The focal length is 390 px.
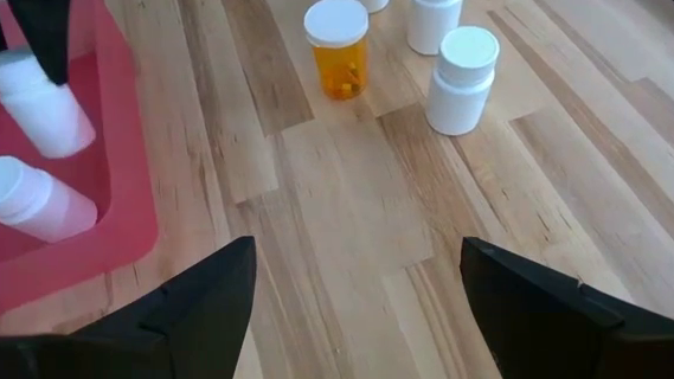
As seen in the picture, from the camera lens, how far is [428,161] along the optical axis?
28.2 centimetres

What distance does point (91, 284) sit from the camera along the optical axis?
26.5 centimetres

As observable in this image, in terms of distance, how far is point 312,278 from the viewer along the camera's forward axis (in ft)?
0.83

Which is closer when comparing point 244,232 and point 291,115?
point 244,232

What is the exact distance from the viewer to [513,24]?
1.096ft

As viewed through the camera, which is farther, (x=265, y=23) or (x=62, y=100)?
(x=265, y=23)

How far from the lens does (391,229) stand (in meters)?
0.26

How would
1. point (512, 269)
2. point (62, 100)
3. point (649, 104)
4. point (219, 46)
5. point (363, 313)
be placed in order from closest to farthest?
1. point (512, 269)
2. point (363, 313)
3. point (62, 100)
4. point (649, 104)
5. point (219, 46)

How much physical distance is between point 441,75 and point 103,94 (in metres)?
0.23

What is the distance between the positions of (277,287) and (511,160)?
186 millimetres

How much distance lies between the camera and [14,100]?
0.24 metres

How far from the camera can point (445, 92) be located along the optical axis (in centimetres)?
25.3

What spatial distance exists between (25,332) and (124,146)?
0.468ft

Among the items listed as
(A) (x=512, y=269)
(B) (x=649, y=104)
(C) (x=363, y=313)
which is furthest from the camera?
(B) (x=649, y=104)

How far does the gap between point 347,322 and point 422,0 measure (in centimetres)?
23.6

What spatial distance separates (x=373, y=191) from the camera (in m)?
0.28

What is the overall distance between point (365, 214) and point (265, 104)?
0.430 ft

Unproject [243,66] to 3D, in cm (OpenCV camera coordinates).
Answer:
(-8.5, -11.1, 34.5)

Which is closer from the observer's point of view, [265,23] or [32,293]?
[32,293]

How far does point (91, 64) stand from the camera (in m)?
0.36

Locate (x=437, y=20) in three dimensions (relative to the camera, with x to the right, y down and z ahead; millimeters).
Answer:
(78, -130, 296)

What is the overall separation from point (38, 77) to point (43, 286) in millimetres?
140

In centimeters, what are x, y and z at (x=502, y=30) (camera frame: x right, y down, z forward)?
(14.3, -13.8, 33.2)
